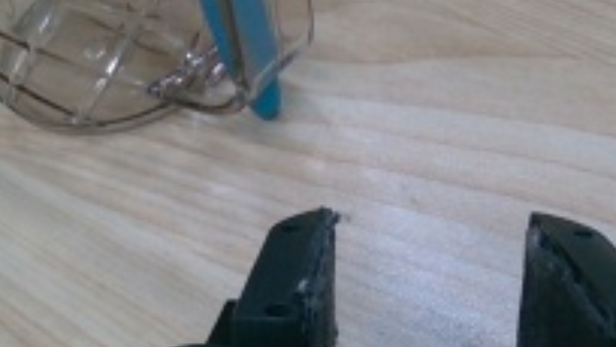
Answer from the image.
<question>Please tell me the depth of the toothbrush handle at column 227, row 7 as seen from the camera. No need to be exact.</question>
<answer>It's roughly 12 cm from the lens.</answer>
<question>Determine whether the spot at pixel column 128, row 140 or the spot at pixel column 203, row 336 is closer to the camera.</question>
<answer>Closer: the spot at pixel column 203, row 336</answer>
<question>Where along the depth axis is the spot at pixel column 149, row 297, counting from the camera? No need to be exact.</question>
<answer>About 13 cm from the camera.</answer>
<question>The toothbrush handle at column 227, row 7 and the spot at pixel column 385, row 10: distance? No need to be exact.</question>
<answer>It's about 7 cm.</answer>
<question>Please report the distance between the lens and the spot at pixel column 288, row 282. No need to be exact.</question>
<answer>About 8 cm.</answer>
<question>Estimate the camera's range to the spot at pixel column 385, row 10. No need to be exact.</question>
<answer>Approximately 18 cm.</answer>
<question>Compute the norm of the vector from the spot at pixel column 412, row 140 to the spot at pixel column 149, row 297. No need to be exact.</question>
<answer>Around 7 cm, point to point.</answer>
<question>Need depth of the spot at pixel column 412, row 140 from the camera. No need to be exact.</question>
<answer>About 15 cm from the camera.</answer>
